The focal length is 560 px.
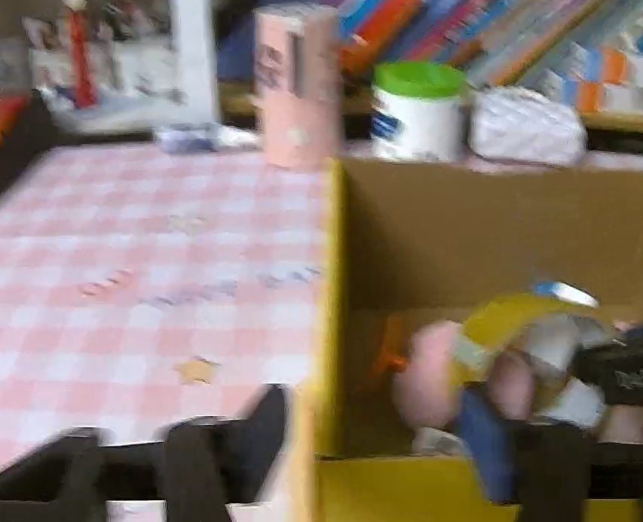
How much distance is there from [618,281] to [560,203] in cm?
8.9

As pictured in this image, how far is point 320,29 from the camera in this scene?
1.678ft

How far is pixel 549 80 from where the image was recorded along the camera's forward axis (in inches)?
25.92

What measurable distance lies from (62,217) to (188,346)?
24.7 cm

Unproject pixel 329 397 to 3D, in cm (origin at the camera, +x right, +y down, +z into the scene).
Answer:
(0.2, 4.6, 18.8)

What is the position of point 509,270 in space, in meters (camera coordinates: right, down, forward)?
(0.131, 0.007, 0.378)

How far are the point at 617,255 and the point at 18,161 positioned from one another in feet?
2.090

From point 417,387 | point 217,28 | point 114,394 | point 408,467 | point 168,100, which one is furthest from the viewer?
point 168,100

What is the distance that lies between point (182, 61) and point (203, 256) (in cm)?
27.4

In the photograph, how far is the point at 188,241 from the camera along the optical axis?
482 mm

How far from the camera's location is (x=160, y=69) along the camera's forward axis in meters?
0.776

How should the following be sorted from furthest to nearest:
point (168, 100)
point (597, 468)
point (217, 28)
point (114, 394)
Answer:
point (168, 100), point (217, 28), point (114, 394), point (597, 468)

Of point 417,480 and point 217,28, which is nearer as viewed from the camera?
point 417,480

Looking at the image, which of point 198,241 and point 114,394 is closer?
point 114,394

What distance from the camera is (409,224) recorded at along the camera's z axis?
1.178ft

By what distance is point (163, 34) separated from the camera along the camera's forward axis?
76.8 centimetres

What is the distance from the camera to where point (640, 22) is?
62.2cm

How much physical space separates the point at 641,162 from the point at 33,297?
2.242ft

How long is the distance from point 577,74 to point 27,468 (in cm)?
71.6

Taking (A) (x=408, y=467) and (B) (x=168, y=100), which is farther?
(B) (x=168, y=100)

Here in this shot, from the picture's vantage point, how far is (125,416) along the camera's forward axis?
32.5 cm

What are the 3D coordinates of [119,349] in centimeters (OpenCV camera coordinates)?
(-14.2, 6.1, 37.3)

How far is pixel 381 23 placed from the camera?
0.645 metres
